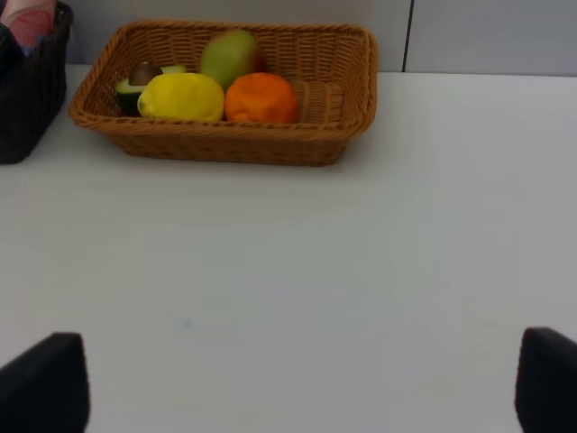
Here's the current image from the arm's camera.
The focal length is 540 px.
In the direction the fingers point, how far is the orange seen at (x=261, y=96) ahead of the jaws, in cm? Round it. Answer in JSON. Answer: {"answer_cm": 44}
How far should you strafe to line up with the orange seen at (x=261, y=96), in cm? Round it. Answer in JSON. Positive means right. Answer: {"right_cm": -3}
